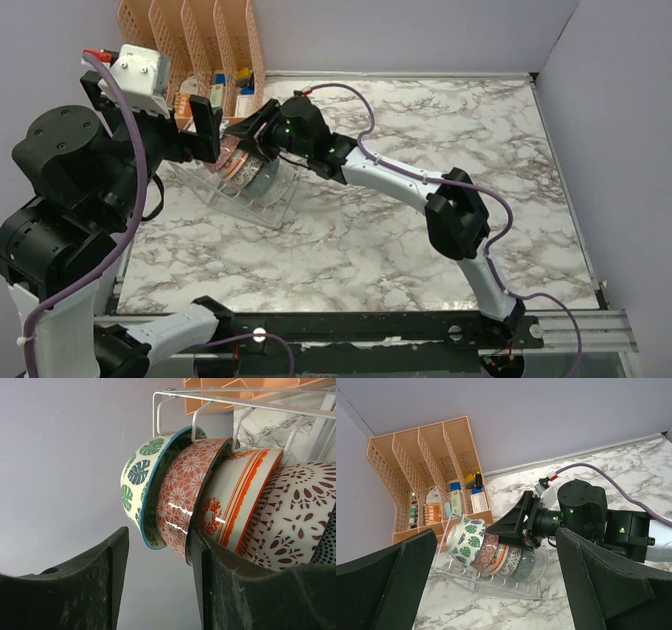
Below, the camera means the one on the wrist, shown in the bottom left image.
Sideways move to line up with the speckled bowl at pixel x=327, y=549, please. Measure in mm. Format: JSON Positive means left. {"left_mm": -89}
